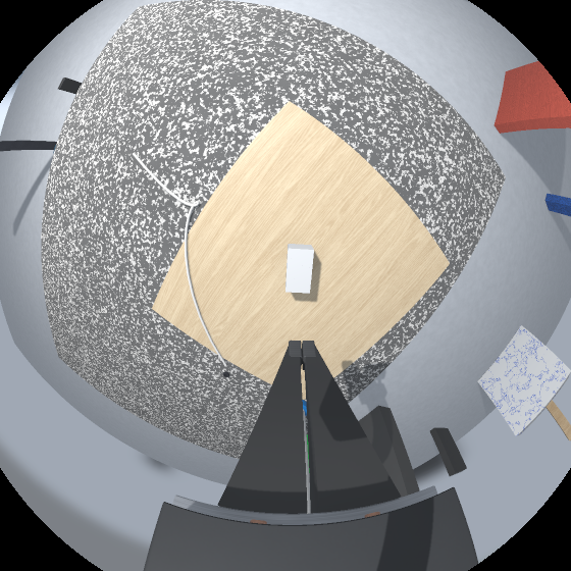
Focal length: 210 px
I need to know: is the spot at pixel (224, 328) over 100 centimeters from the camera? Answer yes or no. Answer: No
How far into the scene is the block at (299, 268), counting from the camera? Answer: Around 31.4 centimeters
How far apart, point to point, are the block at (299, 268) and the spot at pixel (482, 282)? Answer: Around 153.1 centimeters
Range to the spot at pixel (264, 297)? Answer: Around 37.2 centimeters
